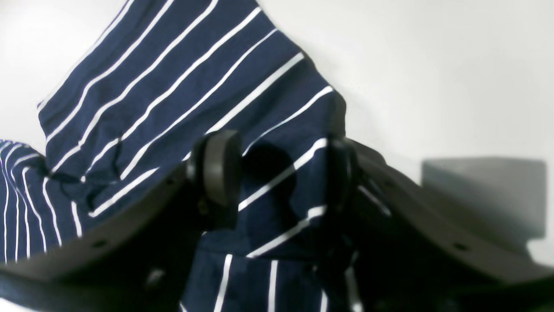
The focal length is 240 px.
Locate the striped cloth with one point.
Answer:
(172, 87)

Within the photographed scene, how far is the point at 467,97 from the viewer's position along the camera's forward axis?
0.091 meters

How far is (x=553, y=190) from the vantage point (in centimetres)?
8.0
